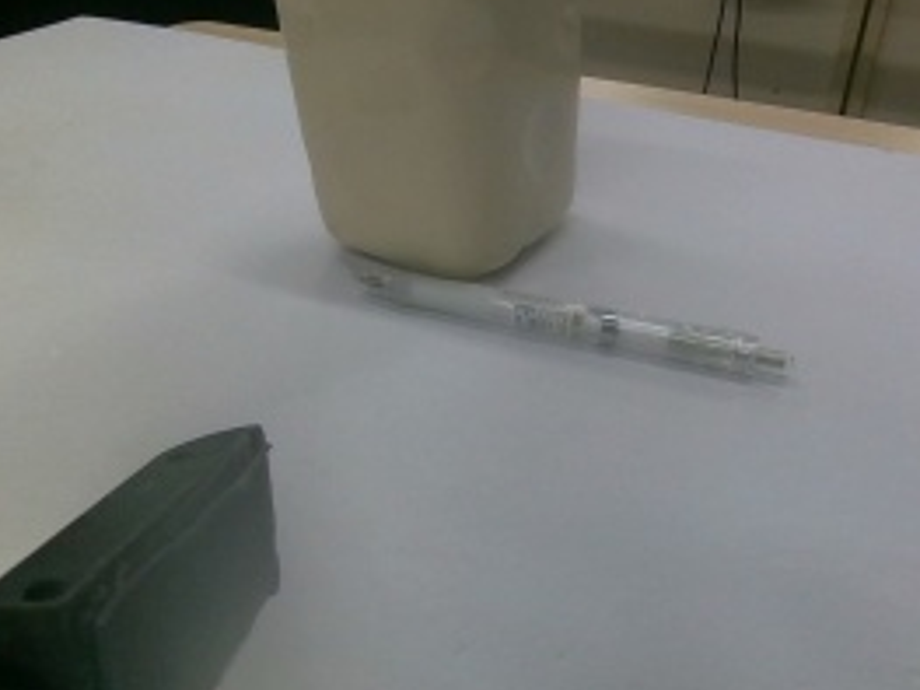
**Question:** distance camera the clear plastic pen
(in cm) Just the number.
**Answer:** 23.7

